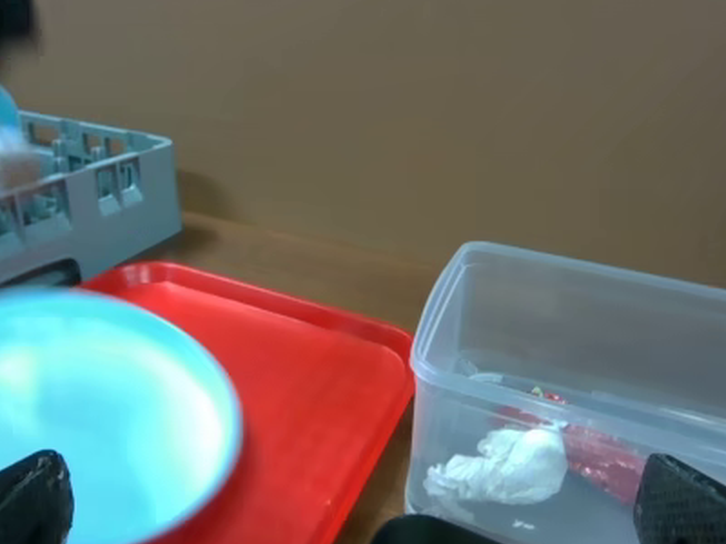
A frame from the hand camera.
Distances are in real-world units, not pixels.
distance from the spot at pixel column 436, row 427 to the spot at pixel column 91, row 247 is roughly 38.2 centimeters
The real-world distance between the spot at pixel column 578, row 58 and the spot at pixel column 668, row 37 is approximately 7.0 centimeters.
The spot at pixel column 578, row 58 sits 50.7 centimeters from the camera.
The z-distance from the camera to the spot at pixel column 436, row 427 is 30.1 centimeters.
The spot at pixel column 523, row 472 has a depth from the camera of 28.8 centimeters.
